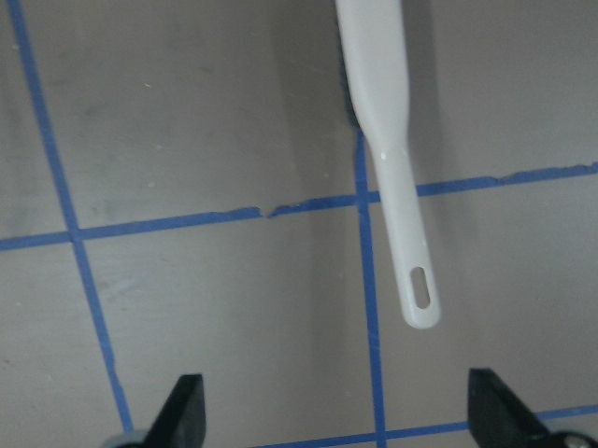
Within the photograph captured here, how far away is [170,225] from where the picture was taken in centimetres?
35.6

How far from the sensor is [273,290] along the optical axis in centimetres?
37.3

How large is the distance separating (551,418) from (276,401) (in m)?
0.266

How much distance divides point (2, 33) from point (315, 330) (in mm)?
336

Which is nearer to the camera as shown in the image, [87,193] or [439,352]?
[87,193]

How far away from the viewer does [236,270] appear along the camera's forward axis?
36.8 centimetres

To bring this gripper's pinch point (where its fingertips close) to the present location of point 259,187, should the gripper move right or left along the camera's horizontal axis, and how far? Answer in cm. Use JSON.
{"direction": "left", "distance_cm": 4.5}

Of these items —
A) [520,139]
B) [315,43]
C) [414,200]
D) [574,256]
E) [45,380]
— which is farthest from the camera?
[45,380]

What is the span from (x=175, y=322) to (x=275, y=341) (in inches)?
3.52

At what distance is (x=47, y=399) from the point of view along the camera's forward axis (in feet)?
1.319

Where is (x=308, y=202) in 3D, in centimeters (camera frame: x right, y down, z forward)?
(0.7, -1.9, 35.2)

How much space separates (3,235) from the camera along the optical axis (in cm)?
35.6

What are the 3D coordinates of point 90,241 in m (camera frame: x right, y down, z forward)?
(-0.174, 0.013, 0.359)

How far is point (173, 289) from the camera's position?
0.372m

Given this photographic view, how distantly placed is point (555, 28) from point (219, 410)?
1.389 feet

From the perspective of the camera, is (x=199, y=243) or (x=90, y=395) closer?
(x=199, y=243)

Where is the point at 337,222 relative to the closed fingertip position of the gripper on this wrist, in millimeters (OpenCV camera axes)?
(18, -60, 197)

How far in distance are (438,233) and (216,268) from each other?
188mm

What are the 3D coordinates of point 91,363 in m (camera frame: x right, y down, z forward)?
(-0.189, 0.125, 0.391)

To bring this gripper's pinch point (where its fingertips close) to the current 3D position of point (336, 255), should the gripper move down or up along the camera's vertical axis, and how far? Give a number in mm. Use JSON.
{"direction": "up", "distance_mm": 33}

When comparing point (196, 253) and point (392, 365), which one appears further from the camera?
point (392, 365)

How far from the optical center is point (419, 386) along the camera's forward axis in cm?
40.3

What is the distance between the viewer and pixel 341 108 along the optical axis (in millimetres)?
332

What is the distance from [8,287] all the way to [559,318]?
1.577ft

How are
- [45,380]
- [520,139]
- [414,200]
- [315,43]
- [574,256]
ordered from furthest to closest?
[45,380] → [574,256] → [520,139] → [315,43] → [414,200]

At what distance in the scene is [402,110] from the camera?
285mm

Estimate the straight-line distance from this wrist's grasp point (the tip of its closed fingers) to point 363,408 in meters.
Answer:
0.278
